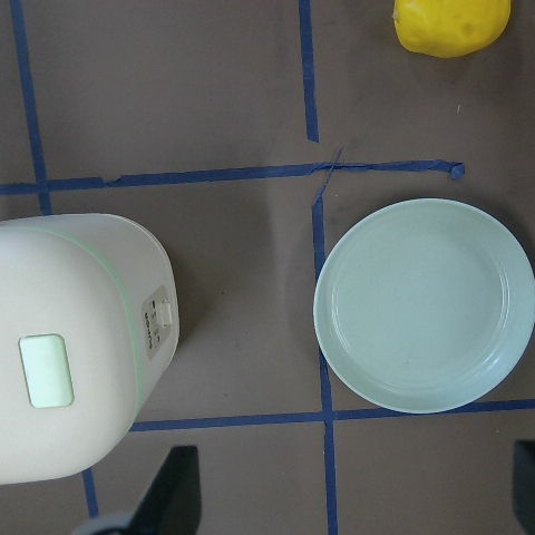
Relative to my fingertips, how far to the side is the pale green button at x=42, y=351 in cm? Digits only. Use signs: + is left.
+17.0
In gripper-forward terms, how far away is the pale green button at x=42, y=351 from the tips in cm? Digits only.
13.9
